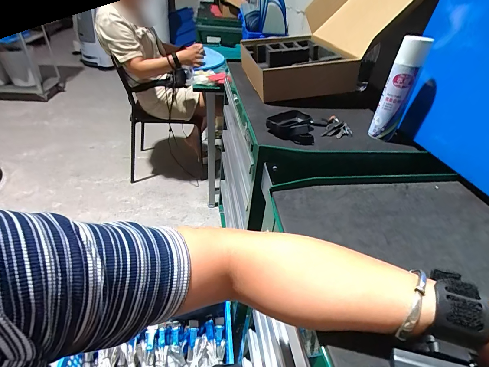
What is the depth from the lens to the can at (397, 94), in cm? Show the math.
Edge pixels: (419, 36), (377, 139)
Real size across the view ≈ 22.5 cm
Size in pixels = √((419 − 377)² + (139 − 36)²) = 111 px
Focal length ≈ 270 px
Depth = focal length × real size ÷ size in pixels = 270 × 22.5 ÷ 111 = 54.7 cm
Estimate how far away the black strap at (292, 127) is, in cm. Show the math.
Edge pixels: (265, 122), (313, 137)
Real size across the view ≈ 10.6 cm
Size in pixels = √((313 − 265)² + (137 − 122)²) = 50 px
Depth = focal length × real size ÷ size in pixels = 270 × 10.6 ÷ 50 = 57.2 cm
